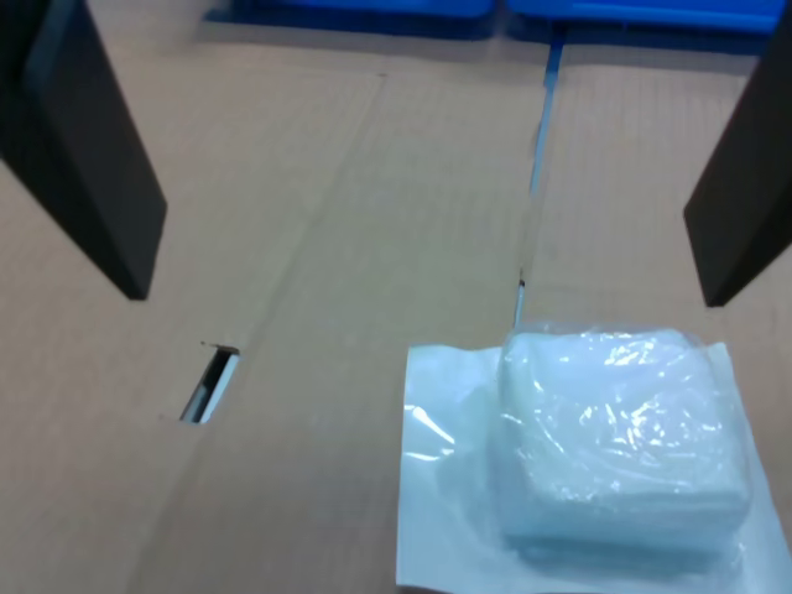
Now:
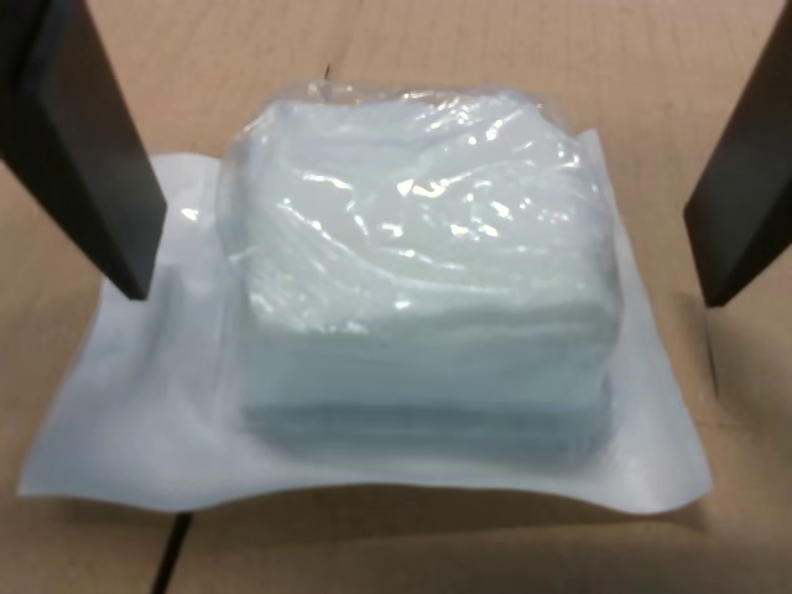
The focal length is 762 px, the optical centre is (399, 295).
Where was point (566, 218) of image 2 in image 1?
[717, 433]
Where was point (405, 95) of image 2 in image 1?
[603, 335]
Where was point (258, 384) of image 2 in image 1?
[524, 524]
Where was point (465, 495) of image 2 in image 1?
out of view
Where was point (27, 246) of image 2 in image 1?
[343, 405]
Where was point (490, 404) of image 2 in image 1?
[666, 547]
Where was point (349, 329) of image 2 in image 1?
[589, 501]
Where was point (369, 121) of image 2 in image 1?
[584, 354]
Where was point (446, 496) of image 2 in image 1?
out of view
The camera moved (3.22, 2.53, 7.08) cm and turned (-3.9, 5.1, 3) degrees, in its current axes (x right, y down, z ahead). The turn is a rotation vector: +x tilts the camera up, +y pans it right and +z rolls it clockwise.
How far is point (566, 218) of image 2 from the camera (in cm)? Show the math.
In image 1: (717, 433)
Lens distortion: small
With the camera's turn undone = (717, 433) rotated by (3.9, -5.1, -3) degrees = (643, 362)
Parallax in y = 362 − 218 = 144 px
Pixels from centre = 362 − 295 = 67 px
Depth = (focal length × move down − pixels from centre × move ahead) / parallax = (762 × 2.53 − 67 × 7.08) / 144 = (1927.86 − 474.36) / 144 = 1453.5 / 144 = 10.1 cm
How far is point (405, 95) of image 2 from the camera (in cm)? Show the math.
In image 1: (603, 335)
Lens distortion: small
With the camera's turn undone = (603, 335) rotated by (3.9, -5.1, -3) degrees = (532, 274)
Parallax in y = 274 − 95 = 179 px
Pixels from centre = 274 − 295 = -21 px
Depth = (focal length × move down − pixels from centre × move ahead) / parallax = (762 × 2.53 − (-21) × 7.08) / 179 = (1927.86 − (-148.68)) / 179 = 2076.54 / 179 = 11.6 cm
